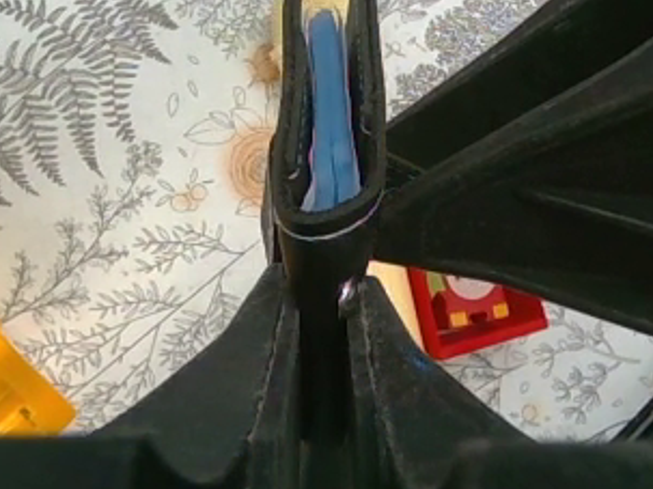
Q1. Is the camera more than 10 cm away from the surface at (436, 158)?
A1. Yes

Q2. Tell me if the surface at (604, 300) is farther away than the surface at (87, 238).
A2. No

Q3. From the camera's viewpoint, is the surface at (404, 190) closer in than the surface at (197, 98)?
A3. Yes

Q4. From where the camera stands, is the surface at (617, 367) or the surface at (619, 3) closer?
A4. The surface at (619, 3)

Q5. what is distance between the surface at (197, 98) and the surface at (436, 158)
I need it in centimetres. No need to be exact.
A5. 24 cm

